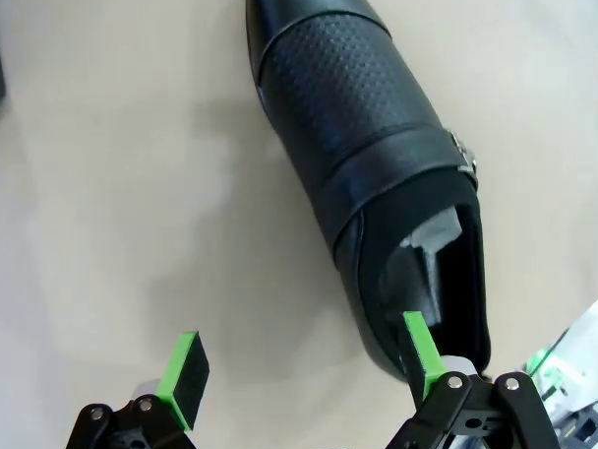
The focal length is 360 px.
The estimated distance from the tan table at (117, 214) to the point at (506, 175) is 28.1 cm.
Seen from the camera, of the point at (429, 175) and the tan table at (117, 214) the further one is the tan table at (117, 214).
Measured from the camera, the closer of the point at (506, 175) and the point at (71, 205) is the point at (71, 205).
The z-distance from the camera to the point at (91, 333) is 20.6 cm.
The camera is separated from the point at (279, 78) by 16.6 cm.
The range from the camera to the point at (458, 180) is 14.2 cm.
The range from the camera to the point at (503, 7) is 22.5 cm.
